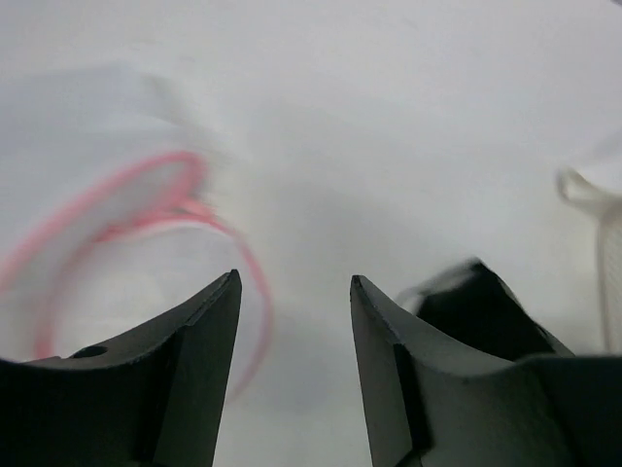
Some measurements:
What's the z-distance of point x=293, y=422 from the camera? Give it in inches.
Approx. 12.7 inches.
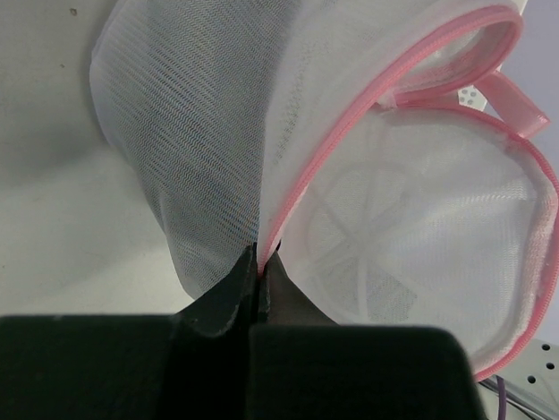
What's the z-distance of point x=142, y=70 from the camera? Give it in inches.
Approx. 5.8 inches.
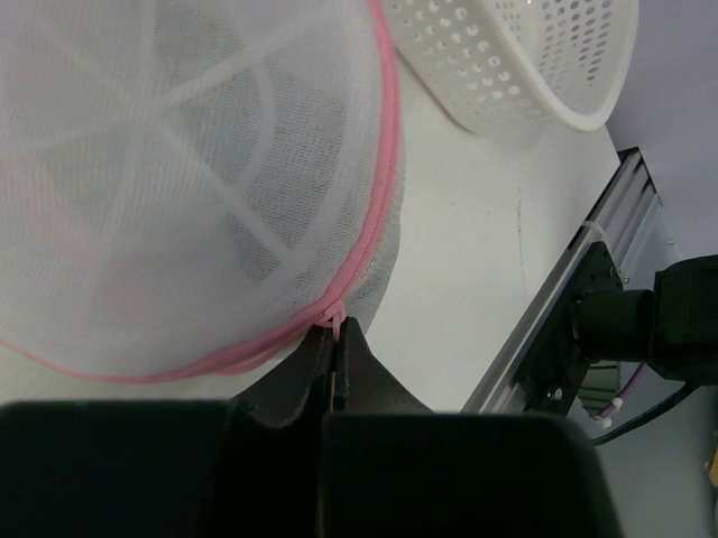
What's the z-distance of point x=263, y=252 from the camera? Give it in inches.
Approx. 4.9 inches.
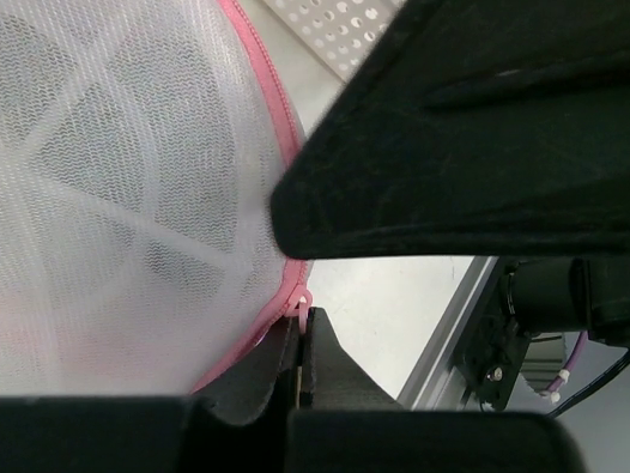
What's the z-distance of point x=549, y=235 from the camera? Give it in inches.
Approx. 2.5 inches.
